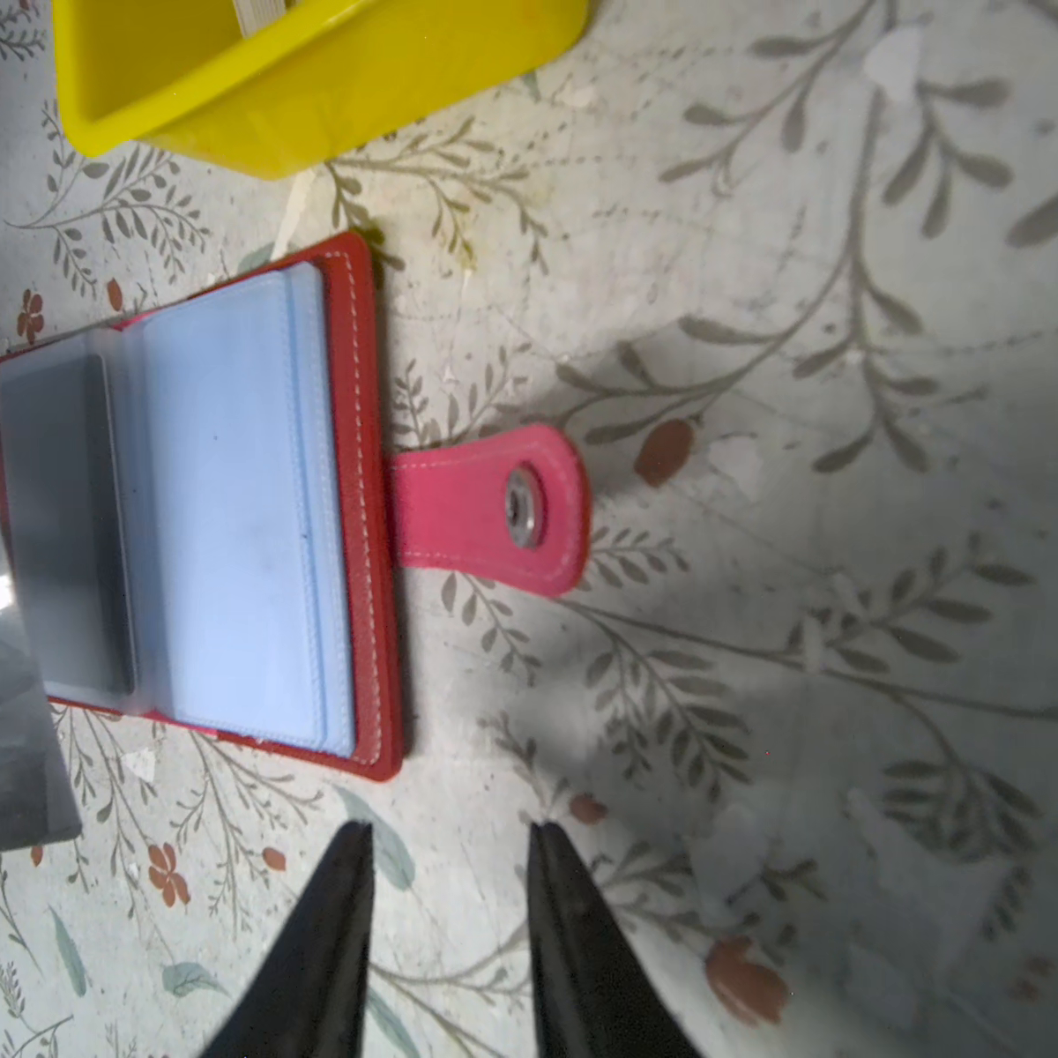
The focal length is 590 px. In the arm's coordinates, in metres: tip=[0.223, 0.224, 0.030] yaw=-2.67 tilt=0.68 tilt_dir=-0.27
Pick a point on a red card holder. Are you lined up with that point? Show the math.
Red card holder: pixel (238, 540)
Spot straight below the gripper: (516, 804)
Gap right in the picture ~ -0.064 m
Gap up in the picture ~ 0.045 m
Picture right, in the arm's axes = (cos(yaw), sin(yaw)) = (cos(-2.67), sin(-2.67)) = (-0.891, -0.454)
Picture up, in the arm's axes = (-sin(yaw), cos(yaw)) = (0.454, -0.891)
Move = gap right * picture right + gap up * picture up = -0.064 * (-0.891, -0.454) + 0.045 * (0.454, -0.891) = (0.077, -0.011) m
New position = tip + move = (0.223, 0.224) + (0.077, -0.011) = (0.300, 0.213) m
Length of the move = sqrt(0.077**2 + (-0.011)**2) = 0.078 m
Lined up (within 0.02 m)? 0.078 >= 0.02, so no
